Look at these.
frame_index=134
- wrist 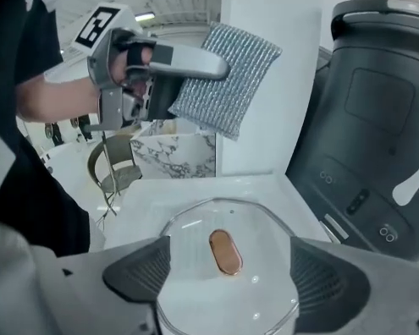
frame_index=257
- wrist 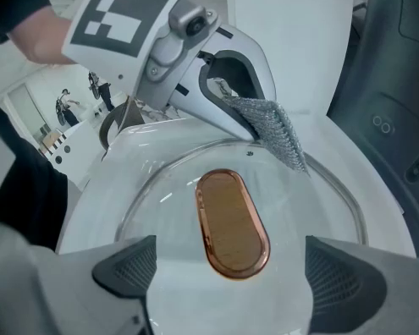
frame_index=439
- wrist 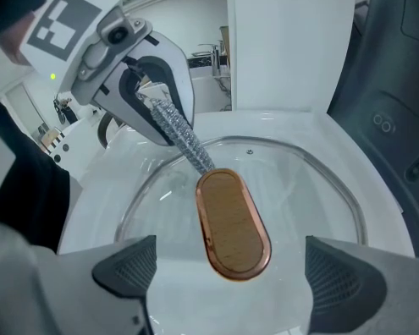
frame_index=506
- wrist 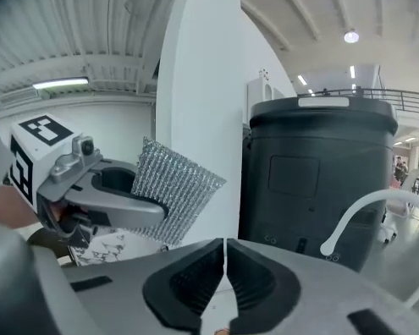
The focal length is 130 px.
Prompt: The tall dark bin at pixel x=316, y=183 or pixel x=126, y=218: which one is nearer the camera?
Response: pixel x=126, y=218

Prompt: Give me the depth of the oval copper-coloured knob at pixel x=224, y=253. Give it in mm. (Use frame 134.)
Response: 162

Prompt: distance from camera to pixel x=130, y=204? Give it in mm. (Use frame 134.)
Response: 302

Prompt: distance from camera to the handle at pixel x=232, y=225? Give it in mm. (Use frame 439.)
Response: 68

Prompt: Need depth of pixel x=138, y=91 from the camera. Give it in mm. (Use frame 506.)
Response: 2710

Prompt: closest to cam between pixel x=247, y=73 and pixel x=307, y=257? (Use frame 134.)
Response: pixel x=307, y=257

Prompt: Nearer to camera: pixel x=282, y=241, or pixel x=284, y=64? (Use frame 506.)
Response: pixel x=282, y=241

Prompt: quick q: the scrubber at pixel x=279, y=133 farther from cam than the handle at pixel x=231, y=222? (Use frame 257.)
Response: Yes.

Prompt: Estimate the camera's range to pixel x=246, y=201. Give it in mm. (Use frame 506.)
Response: 514

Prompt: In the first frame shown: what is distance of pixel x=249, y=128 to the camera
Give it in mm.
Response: 325

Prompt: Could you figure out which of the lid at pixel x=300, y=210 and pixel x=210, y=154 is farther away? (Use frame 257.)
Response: pixel x=210, y=154

